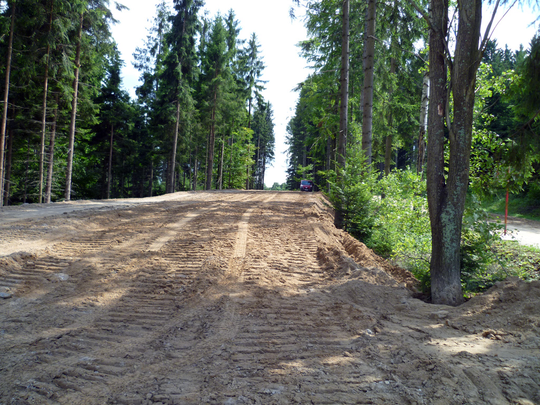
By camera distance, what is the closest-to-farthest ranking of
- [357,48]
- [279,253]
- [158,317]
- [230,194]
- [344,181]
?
[158,317] < [279,253] < [344,181] < [357,48] < [230,194]

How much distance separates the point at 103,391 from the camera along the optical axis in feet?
8.87

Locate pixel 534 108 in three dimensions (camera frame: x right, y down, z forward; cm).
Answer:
(473, -169, 564)

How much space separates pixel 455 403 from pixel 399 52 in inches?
454

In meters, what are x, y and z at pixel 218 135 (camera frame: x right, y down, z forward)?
(-6.42, -8.24, 38.97)

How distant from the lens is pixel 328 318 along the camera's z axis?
13.8ft

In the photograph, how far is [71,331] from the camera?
3658 millimetres

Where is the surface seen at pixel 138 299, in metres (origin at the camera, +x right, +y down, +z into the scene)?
(-1.93, 1.42, 4.62)

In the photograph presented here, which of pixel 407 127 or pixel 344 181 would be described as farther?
pixel 407 127

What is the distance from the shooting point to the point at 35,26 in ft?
55.5

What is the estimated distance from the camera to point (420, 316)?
438 centimetres

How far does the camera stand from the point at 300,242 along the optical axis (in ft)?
26.3

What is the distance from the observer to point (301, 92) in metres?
18.8

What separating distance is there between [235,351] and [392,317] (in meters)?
2.31

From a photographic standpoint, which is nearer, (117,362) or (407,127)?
(117,362)

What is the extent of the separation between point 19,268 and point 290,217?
26.5ft

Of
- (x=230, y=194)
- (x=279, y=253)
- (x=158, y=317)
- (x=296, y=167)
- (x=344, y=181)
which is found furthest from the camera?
(x=296, y=167)

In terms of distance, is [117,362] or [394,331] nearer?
[117,362]

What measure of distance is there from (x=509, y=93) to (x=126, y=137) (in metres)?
31.0

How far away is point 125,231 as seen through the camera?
8422 millimetres

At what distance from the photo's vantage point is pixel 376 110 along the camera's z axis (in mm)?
15617

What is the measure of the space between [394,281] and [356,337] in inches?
89.7

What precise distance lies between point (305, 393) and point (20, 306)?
3.95 metres
